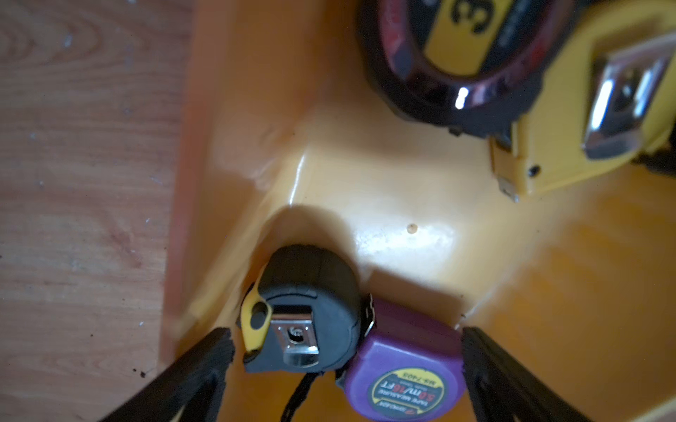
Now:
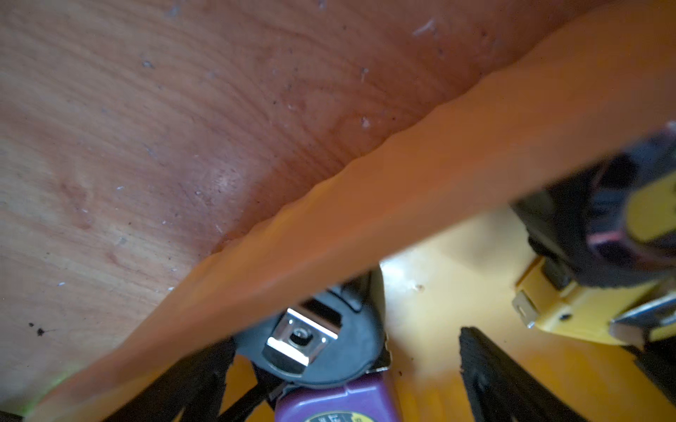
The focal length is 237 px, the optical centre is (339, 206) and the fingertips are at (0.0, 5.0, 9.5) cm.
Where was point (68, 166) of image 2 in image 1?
[110, 218]
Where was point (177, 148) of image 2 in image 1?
[171, 167]
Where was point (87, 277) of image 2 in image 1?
[155, 310]
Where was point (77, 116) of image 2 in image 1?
[102, 174]
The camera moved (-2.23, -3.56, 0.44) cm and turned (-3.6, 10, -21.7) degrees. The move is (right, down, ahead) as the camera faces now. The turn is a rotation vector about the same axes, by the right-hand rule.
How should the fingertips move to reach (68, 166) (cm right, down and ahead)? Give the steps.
In image 1: (110, 218)
Lens distortion: small
Without the rotation = (110, 218) rotated by (3.6, -10, 21.7) degrees = (29, 90)
Parallax in y = 90 - 166 = -76 px
Pixels from centre = 90 - 206 = -116 px
Depth = (focal length × move down - pixels from centre × move ahead) / parallax = (237 × (-3.56) - (-116) × 0.44) / (-76) = (-843.72 - (-51.04)) / (-76) = -792.68 / (-76) = 10.4 cm
Right of the camera ≈ -11.9 cm
Down from the camera ≈ -1.6 cm
From the fingertips = (right, down, depth) - fingertips = (-11.9, -1.6, 10.4) - (0.0, 5.0, 9.5) = (-11.9, -6.6, 0.9) cm
Between the fingers? no
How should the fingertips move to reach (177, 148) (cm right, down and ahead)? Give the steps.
In image 1: (171, 167)
Lens distortion: small
Without the rotation = (171, 167) rotated by (3.6, -10, 21.7) degrees = (131, 66)
Parallax in y = 66 - 148 = -82 px
Pixels from centre = 66 - 206 = -140 px
Depth = (focal length × move down - pixels from centre × move ahead) / parallax = (237 × (-3.56) - (-140) × 0.44) / (-82) = (-843.72 - (-61.6)) / (-82) = -782.12 / (-82) = 9.5 cm
Right of the camera = (x - centre x) × depth / focal length = (177 - 339) × 9.5 / 237 = -6.5 cm
Down from the camera = (y - centre y) × depth / focal length = (148 - 206) × 9.5 / 237 = -2.3 cm
From the fingertips = (right, down, depth) - fingertips = (-6.5, -2.3, 9.5) - (0.0, 5.0, 9.5) = (-6.5, -7.3, 0.0) cm
Between the fingers? no
